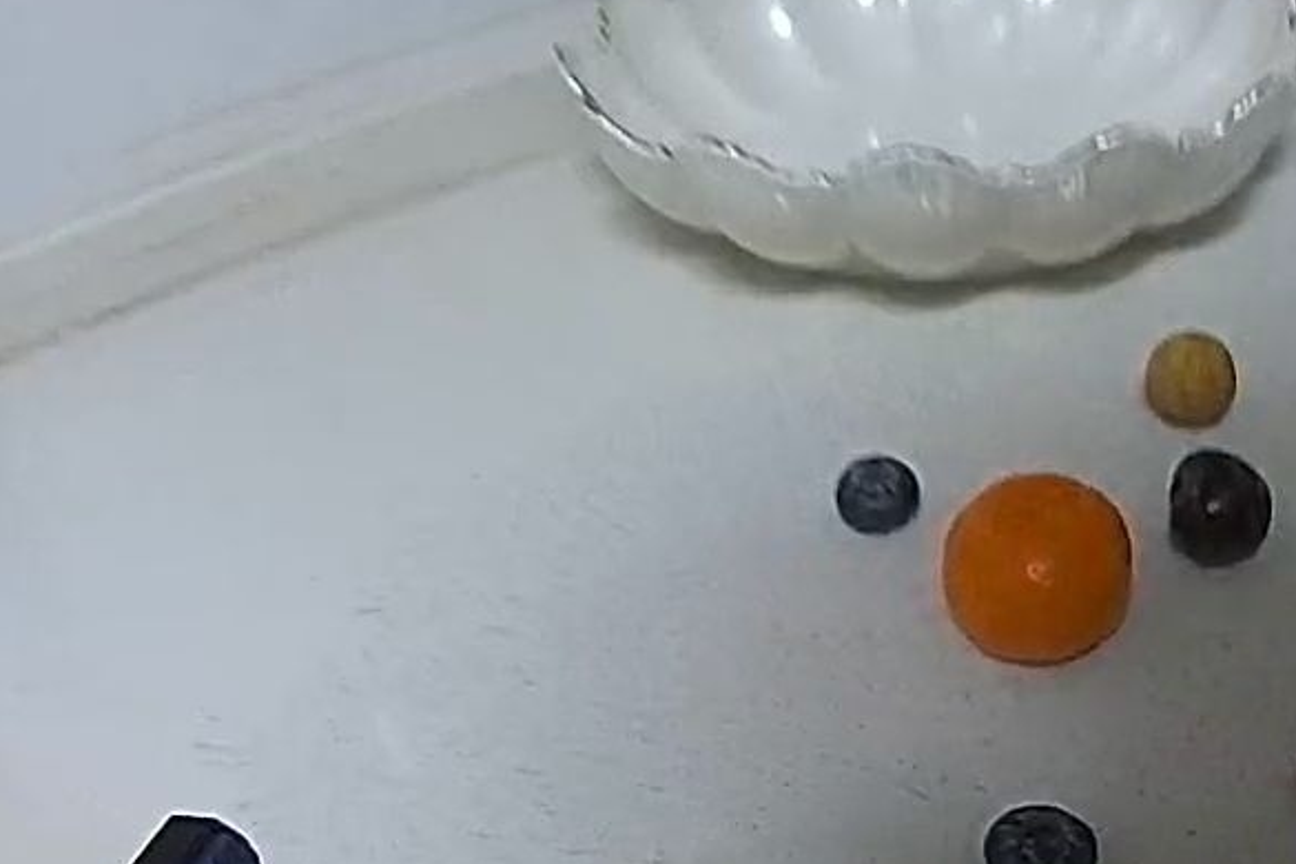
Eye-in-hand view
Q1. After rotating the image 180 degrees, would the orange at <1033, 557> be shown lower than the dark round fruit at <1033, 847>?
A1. Yes

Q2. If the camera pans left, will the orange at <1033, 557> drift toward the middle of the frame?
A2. No

